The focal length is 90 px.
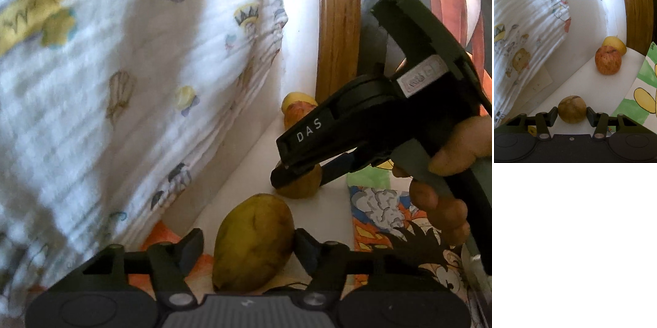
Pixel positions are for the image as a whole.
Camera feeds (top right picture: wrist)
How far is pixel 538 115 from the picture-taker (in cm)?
8.5

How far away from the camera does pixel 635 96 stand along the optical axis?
0.509 feet

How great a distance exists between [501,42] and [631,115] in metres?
0.22

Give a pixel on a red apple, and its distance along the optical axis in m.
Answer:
[608,61], 0.174 m

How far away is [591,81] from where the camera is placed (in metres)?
0.20

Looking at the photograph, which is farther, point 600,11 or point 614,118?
point 600,11

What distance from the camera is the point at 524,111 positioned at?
0.17 metres

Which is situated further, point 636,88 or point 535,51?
point 636,88

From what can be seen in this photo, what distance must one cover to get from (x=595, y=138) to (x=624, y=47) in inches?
9.04

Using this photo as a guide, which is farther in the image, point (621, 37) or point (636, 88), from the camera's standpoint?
point (621, 37)

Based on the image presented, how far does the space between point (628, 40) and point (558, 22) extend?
20.4 cm

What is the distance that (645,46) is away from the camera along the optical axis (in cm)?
19.1

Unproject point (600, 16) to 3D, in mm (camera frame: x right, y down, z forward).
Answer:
(69, -175, 199)

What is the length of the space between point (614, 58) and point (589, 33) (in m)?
0.09

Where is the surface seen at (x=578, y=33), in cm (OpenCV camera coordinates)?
(0.7, -10.3, 18.5)

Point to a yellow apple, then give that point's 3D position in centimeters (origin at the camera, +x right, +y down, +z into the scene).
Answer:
(615, 44), at (9.4, -9.0, 19.7)

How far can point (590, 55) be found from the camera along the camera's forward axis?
23.7cm

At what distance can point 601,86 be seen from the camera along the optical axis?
0.628 ft

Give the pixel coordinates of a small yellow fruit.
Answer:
(532, 130)

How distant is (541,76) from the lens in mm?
171

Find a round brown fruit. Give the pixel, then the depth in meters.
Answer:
[572, 109], 0.124 meters
